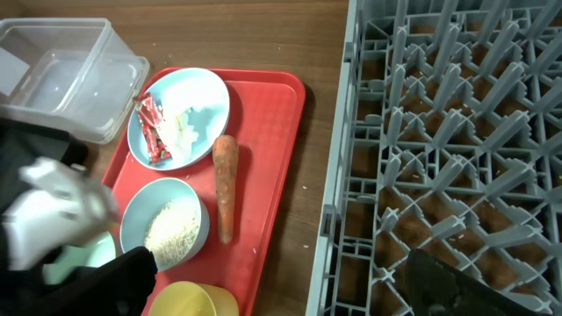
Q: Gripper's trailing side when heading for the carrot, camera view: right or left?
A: Right.
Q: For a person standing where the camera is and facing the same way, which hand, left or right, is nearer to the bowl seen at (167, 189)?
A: Left.
